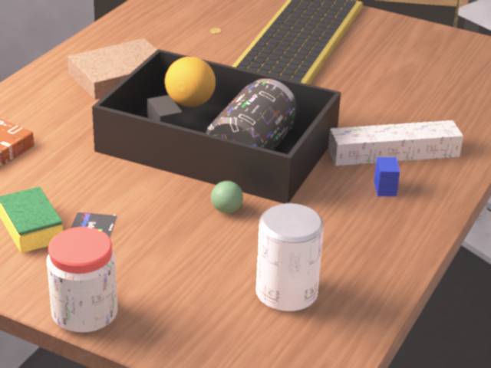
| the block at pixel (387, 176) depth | 4.7 feet |
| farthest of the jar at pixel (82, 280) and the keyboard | The keyboard |
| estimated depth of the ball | 4.6 feet |
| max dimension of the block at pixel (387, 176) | 0.2 feet |
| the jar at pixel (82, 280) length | 0.4 feet |
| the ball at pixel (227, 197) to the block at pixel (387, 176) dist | 0.7 feet |
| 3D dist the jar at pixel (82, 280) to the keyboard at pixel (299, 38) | 2.6 feet |
